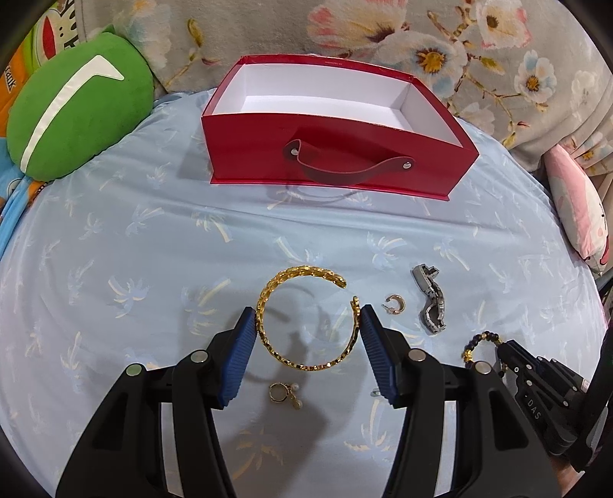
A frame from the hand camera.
Question: the depth at the palm-print bed sheet at pixel (153, 238) (cm)? Number only.
Answer: 20.5

Question: Pixel (238, 374) — depth (cm)? Number only.
Answer: 7.7

